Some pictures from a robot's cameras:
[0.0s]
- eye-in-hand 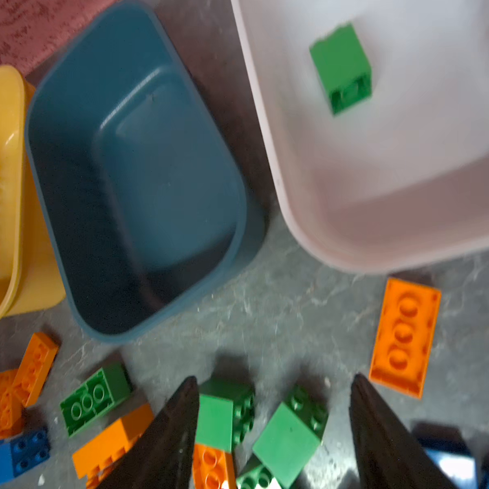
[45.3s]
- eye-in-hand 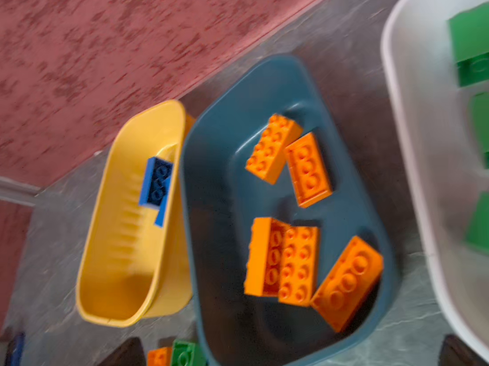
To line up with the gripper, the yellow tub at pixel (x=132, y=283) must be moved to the right in this image.
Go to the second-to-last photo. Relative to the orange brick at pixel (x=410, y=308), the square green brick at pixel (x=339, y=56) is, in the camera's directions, 45 millimetres left, 160 millimetres up and 7 millimetres forward.
